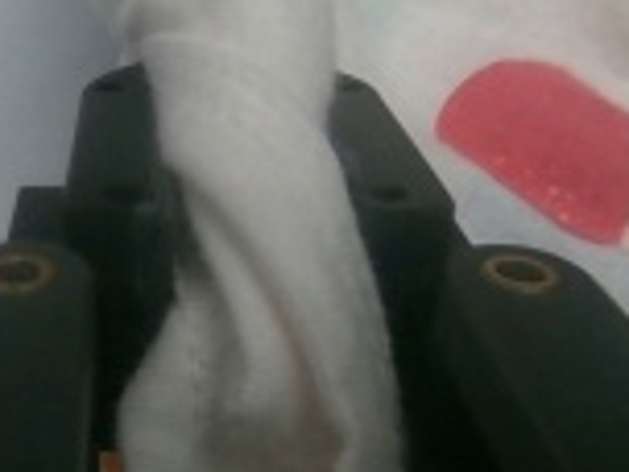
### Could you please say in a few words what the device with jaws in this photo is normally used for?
Grasping and holding objects

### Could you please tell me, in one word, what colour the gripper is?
Black

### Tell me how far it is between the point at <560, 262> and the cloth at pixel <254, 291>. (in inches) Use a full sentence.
Measured in 3D, the distance from the point at <560, 262> to the cloth at pixel <254, 291> is 1.1 inches.

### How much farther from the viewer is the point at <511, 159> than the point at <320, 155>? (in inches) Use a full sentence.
The difference in camera distance, the point at <511, 159> minus the point at <320, 155>, is 1.4 inches.

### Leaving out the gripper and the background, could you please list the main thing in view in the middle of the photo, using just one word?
Cloth

